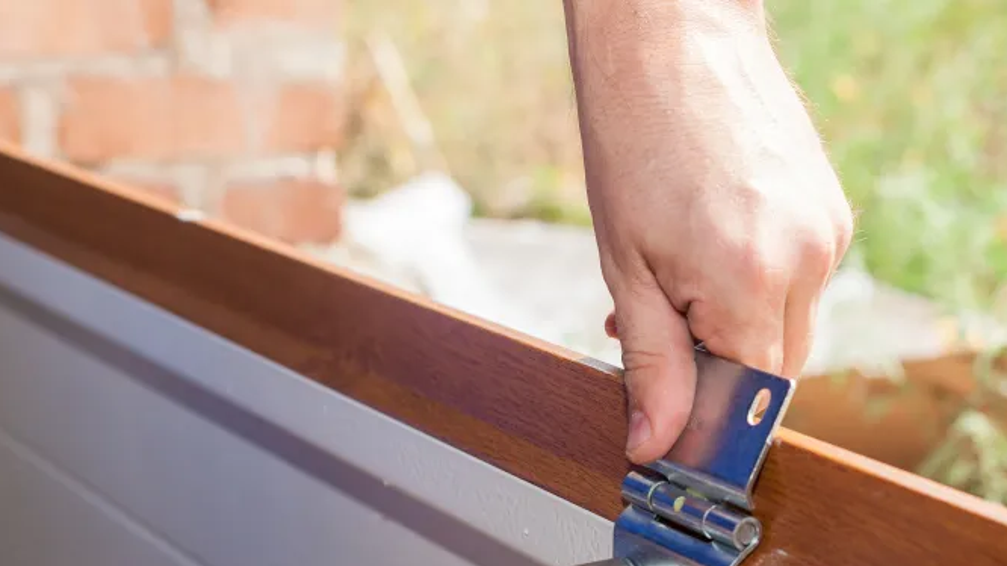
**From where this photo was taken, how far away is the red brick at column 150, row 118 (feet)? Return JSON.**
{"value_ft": 5.9}

